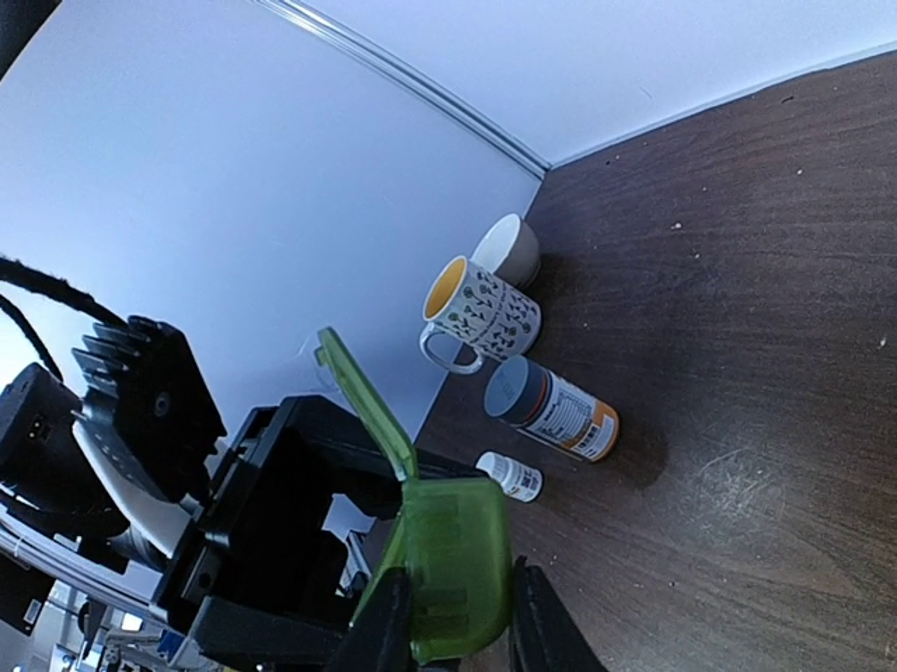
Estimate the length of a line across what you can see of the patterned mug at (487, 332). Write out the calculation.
Physical size ≈ 13.3 cm
Endpoints: (427, 296), (521, 353)
Apparent size = √((521 - 427)² + (353 - 296)²) = 110 px
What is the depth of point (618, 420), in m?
0.377
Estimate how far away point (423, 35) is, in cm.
63.6
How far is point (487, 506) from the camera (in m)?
0.092
